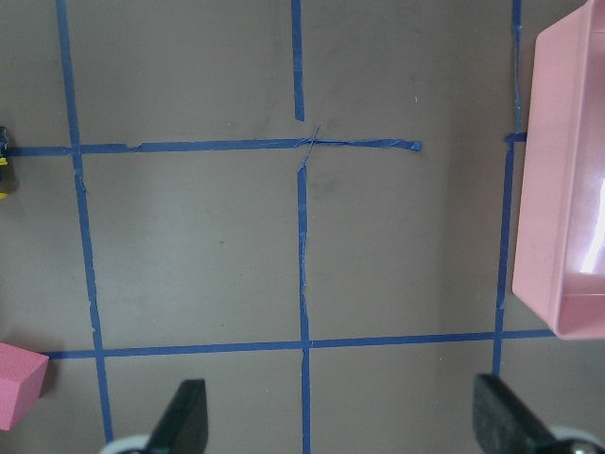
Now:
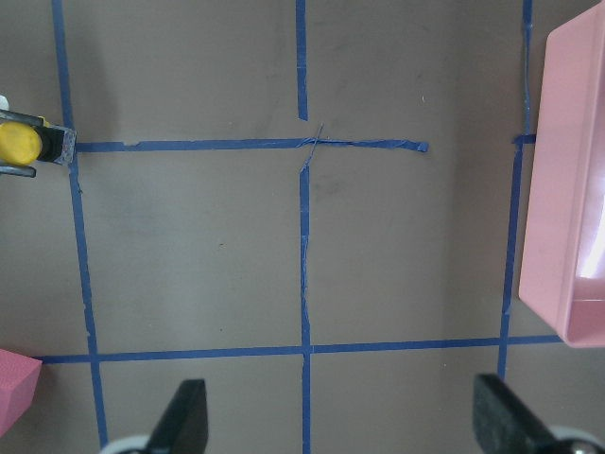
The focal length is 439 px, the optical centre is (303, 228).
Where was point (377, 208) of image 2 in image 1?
[373, 206]
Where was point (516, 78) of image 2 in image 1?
[507, 78]
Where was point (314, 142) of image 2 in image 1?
[311, 142]
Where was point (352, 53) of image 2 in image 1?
[346, 56]
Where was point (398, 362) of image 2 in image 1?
[395, 356]
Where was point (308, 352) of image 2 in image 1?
[307, 347]
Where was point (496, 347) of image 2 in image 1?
[491, 341]
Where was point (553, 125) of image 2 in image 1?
[543, 123]
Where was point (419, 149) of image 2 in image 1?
[413, 148]
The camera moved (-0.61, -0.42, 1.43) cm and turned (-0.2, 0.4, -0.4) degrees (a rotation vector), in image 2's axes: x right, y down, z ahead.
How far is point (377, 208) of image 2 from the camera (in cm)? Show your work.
Match in image 1: (373, 206)
Lens distortion: small
Corrected for the turn = (373, 206) rotated by (0.2, -0.4, 0.4) degrees = (370, 205)
Parallax in x = 370 - 377 = -7 px, too small to triangulate
Depth ≈ 48.4 cm
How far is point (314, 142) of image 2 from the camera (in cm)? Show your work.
Match in image 1: (311, 142)
Lens distortion: small
Corrected for the turn = (311, 142) rotated by (0.2, -0.4, 0.4) degrees = (309, 140)
Parallax in x = 309 - 314 = -5 px, too small to triangulate
Depth ≈ 46.7 cm
